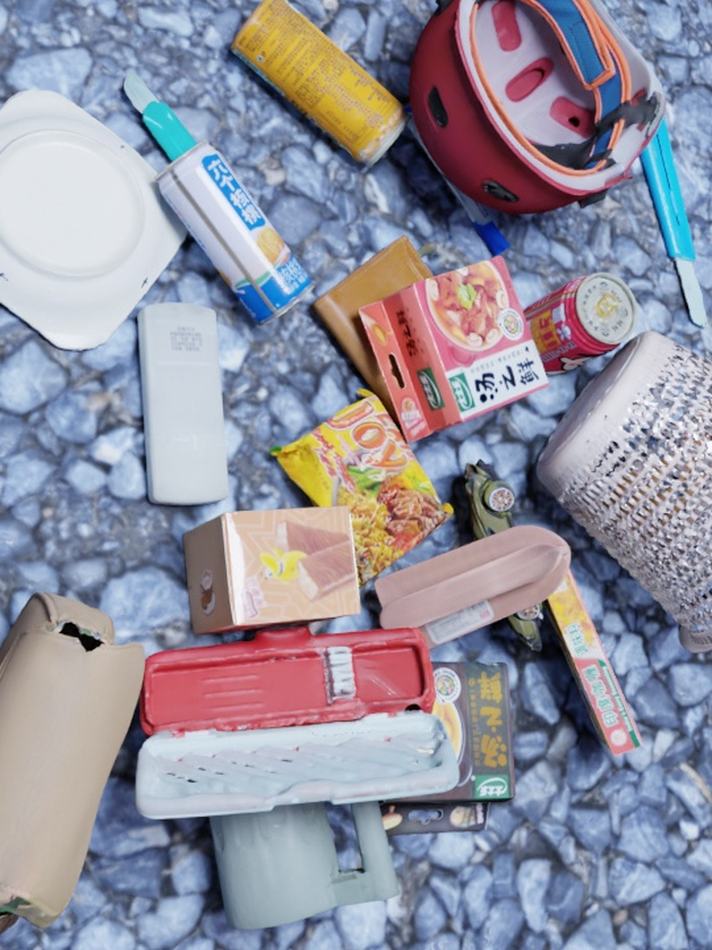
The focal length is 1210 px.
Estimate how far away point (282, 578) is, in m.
0.816
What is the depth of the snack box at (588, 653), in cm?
96.2
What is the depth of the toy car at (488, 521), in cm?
95.3
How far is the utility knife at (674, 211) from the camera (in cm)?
112.8
